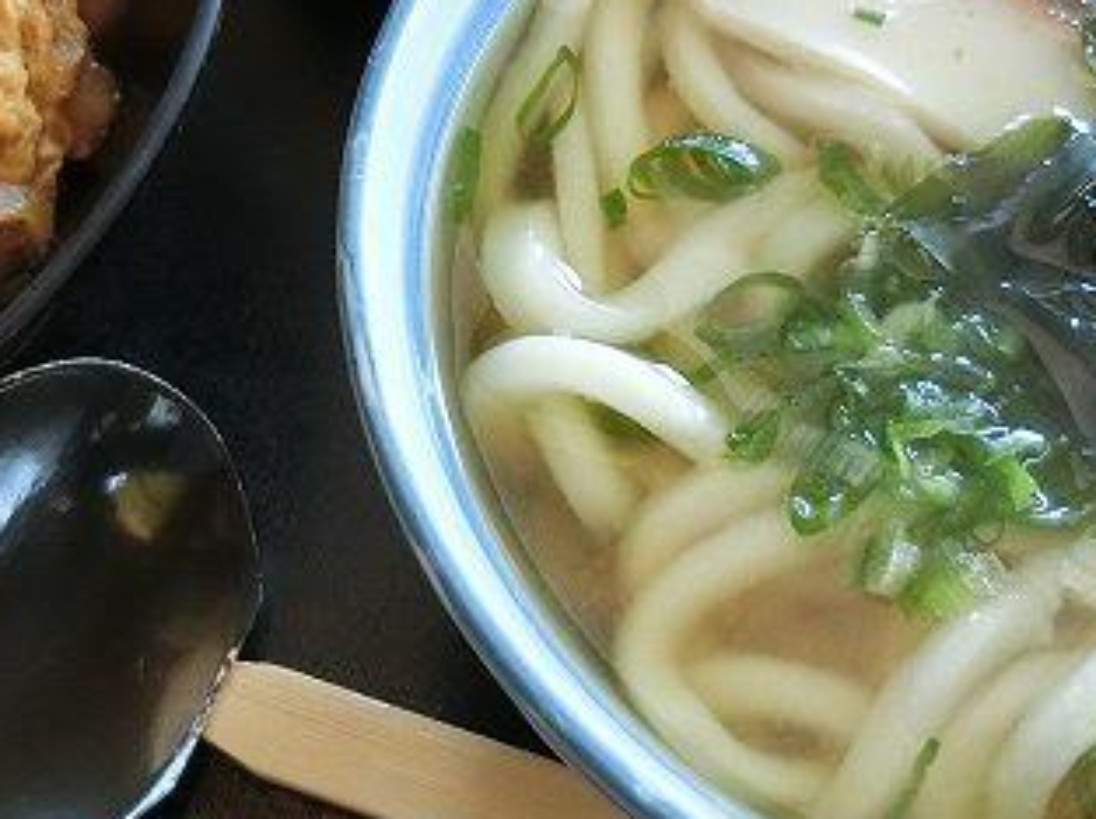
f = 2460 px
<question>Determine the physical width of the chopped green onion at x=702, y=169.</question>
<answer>0.9cm</answer>
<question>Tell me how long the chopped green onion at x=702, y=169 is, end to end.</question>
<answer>2.1cm</answer>
